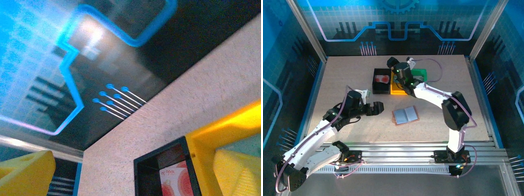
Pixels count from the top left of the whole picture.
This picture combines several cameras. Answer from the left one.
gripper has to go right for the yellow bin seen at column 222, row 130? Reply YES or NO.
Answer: YES
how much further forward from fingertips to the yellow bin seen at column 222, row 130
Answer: 11.3 cm
